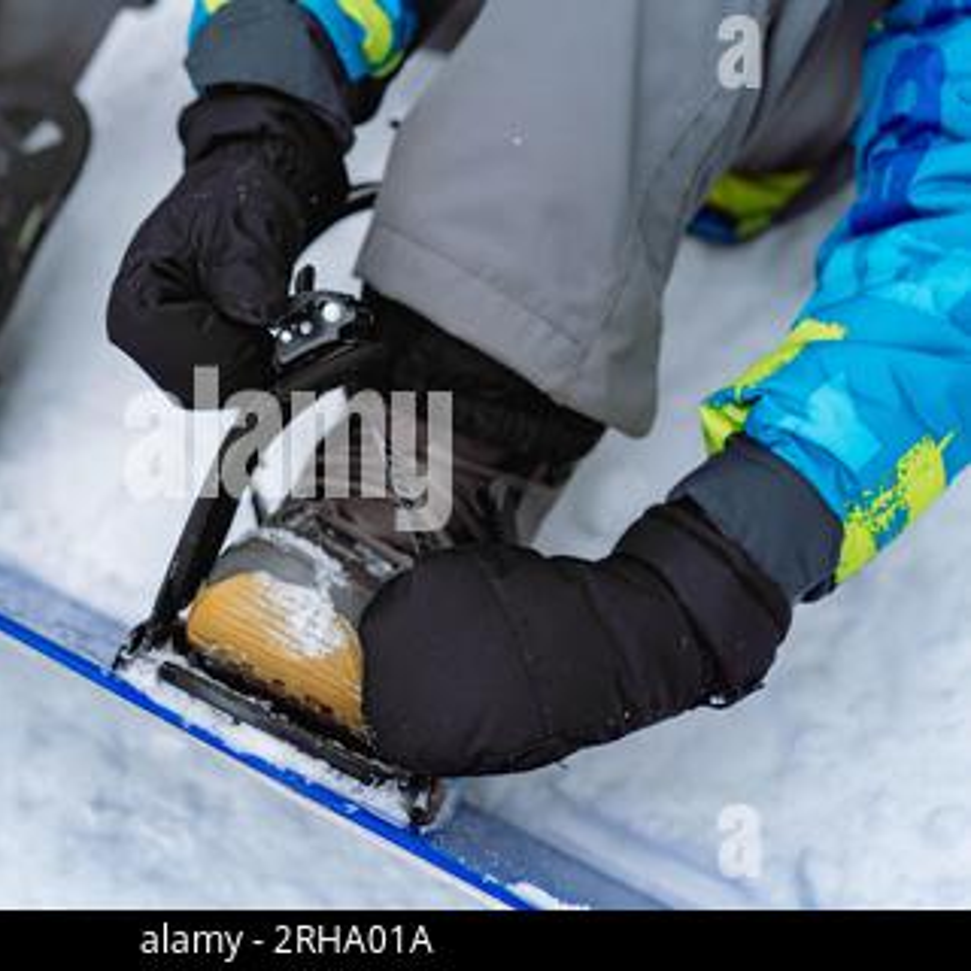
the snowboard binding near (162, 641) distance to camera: 126.9 cm
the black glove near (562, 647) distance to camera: 116.6 cm
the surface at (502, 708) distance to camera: 115.6 cm
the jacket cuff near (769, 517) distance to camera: 119.0 cm
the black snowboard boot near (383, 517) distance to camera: 129.7 cm
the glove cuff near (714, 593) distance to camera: 118.0 cm
